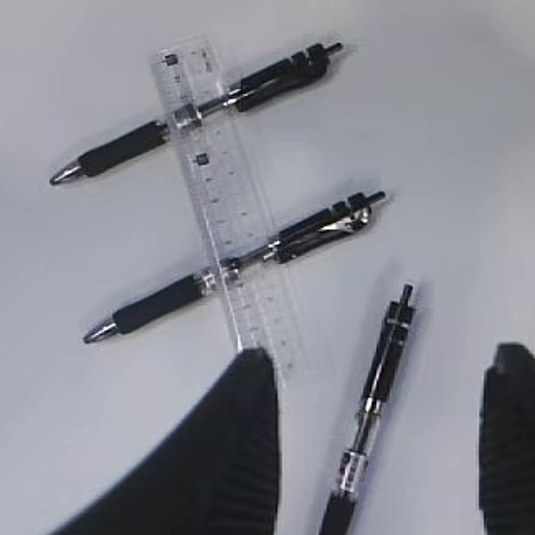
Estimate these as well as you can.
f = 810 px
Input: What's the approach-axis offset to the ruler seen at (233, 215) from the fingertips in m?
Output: About 0.240m
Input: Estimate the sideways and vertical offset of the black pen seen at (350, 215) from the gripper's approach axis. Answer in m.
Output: Left: 0.008m and down: 0.085m
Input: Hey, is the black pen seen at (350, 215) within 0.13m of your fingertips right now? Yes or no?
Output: No
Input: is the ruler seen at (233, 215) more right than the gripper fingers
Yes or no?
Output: No
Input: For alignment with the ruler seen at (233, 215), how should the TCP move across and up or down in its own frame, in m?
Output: Left: 0.062m and down: 0.088m
